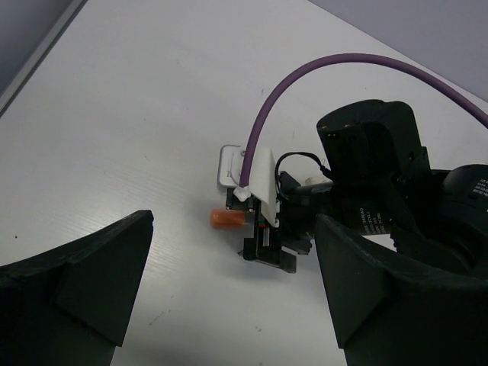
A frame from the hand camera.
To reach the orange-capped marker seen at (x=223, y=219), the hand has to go left.
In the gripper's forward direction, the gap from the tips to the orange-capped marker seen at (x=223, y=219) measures 5.2 inches.
